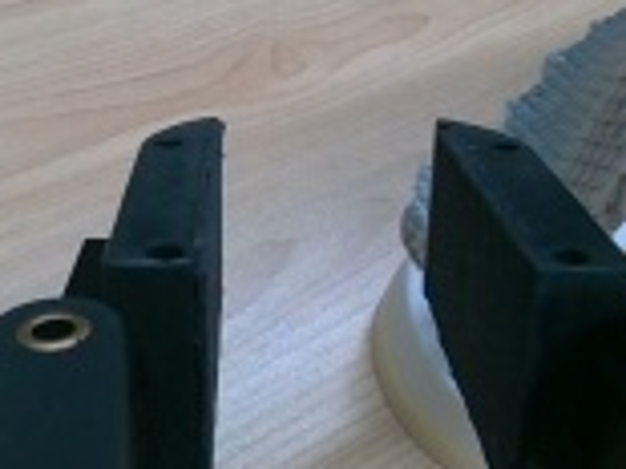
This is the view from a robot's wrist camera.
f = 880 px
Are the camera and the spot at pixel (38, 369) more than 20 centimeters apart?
Nope.
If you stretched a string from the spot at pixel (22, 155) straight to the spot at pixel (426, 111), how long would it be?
The Euclidean distance from the spot at pixel (22, 155) to the spot at pixel (426, 111) measures 12.2 centimeters.
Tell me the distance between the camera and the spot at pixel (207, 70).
The picture puts the spot at pixel (207, 70) at a depth of 26.2 centimeters.
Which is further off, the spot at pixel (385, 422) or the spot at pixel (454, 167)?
For the spot at pixel (385, 422) versus the spot at pixel (454, 167), the deeper object is the spot at pixel (385, 422).
